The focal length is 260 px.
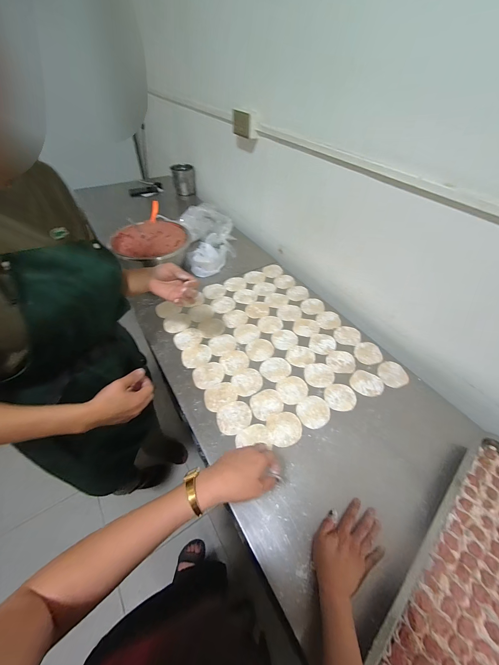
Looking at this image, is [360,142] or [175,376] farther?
[360,142]

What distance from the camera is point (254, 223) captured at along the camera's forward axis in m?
1.219

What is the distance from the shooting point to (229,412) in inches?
24.83

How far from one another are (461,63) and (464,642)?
3.493 feet

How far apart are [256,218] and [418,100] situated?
0.684 m

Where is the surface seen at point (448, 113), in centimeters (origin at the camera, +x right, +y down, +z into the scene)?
(46.7, -51.4, 60.0)

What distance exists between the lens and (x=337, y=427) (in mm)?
621

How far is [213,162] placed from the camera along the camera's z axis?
1.281 metres

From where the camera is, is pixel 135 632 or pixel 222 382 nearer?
pixel 222 382

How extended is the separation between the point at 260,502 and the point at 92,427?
0.352 metres

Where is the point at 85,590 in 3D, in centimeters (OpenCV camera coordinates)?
(-17.4, 27.4, 27.1)

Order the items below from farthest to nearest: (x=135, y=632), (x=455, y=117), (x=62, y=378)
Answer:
(x=135, y=632)
(x=455, y=117)
(x=62, y=378)

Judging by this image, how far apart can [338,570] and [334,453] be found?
0.203 meters

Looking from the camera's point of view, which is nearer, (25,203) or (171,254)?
(25,203)

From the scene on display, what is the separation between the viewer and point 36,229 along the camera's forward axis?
1.414 ft

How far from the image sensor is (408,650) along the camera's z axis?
0.369m

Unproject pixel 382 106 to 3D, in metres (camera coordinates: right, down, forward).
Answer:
(0.361, -0.616, 0.693)

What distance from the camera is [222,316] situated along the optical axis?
0.843m

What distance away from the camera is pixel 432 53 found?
58.4cm

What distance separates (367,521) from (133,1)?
8.916ft

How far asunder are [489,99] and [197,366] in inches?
35.10

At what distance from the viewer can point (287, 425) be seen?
61.0 centimetres

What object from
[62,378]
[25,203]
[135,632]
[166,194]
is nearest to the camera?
[25,203]
